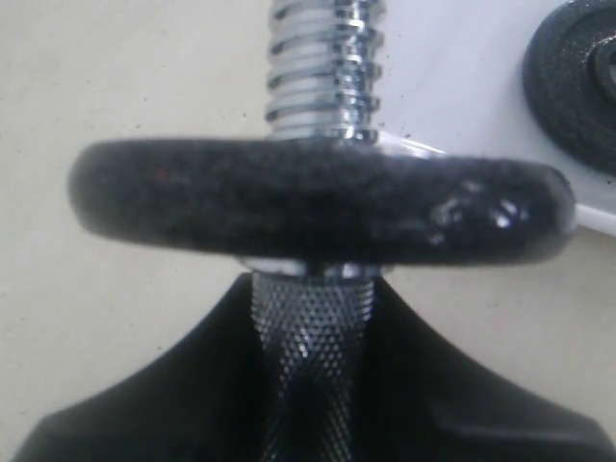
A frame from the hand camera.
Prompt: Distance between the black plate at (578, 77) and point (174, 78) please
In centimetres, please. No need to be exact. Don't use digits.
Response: nineteen centimetres

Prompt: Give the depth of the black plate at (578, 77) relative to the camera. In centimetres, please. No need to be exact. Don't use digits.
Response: twenty-one centimetres

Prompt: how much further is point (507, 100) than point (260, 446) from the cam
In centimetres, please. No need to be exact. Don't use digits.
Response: fourteen centimetres

